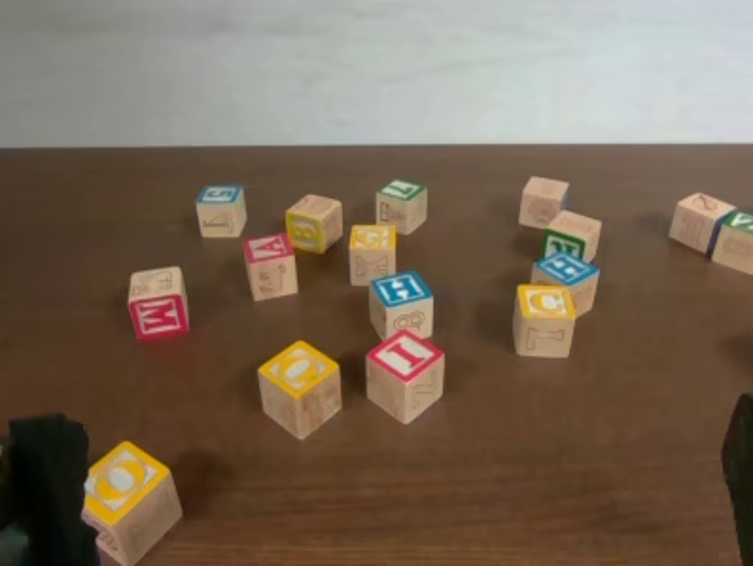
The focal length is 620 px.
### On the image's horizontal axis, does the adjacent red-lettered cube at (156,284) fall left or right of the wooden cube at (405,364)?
left

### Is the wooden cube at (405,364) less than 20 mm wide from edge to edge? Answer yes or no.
no

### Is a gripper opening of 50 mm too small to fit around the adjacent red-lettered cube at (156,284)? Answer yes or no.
no

